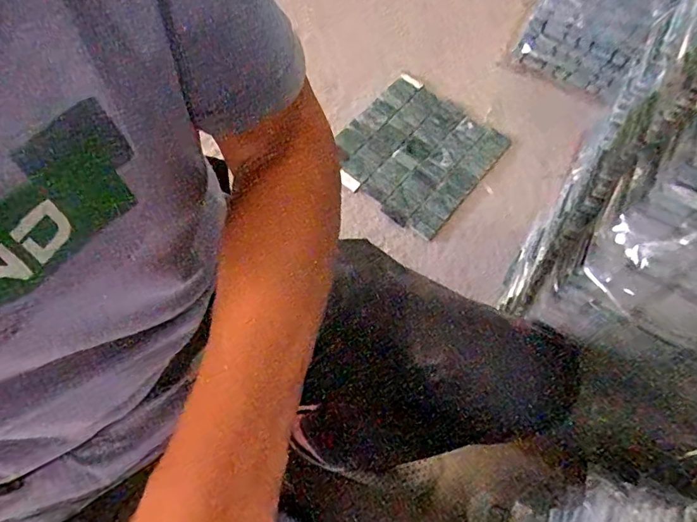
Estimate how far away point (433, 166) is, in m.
1.05
